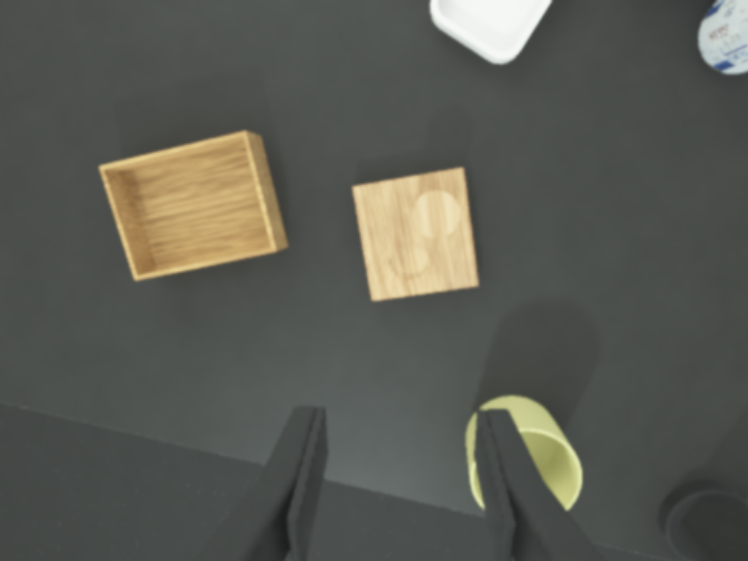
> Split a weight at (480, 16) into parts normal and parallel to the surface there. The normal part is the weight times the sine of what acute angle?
90°
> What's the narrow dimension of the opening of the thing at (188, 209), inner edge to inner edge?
0.105 m
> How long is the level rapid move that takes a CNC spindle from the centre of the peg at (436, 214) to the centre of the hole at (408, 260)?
0.053 m
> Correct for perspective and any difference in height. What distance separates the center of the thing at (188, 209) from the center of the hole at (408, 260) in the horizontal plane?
0.216 m
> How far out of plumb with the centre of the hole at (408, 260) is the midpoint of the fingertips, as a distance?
0.017 m
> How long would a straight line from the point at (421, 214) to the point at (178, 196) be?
0.254 m
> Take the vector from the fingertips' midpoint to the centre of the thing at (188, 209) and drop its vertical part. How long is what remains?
0.222 m
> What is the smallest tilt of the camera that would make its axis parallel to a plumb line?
12°
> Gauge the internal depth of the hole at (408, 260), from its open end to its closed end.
0.004 m
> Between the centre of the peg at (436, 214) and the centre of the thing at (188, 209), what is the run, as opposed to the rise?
0.235 m
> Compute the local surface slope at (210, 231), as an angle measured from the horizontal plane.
0°
